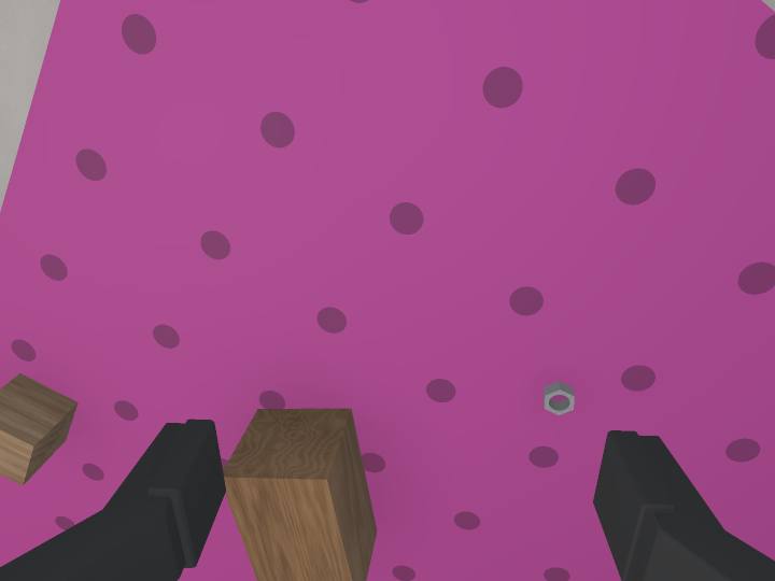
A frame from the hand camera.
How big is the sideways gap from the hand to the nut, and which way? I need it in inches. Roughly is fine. 2 inches to the right
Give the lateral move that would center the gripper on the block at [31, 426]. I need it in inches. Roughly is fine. 6 inches to the left
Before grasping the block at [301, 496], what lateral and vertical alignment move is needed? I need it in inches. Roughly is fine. 1 inch to the left; 2 inches down
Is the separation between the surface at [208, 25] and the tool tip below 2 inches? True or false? false
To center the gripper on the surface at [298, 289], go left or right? left
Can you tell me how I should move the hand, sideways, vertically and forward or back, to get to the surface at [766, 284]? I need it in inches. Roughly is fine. 4 inches to the right; 1 inch up; 2 inches forward
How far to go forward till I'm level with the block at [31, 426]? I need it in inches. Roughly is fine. 3 inches
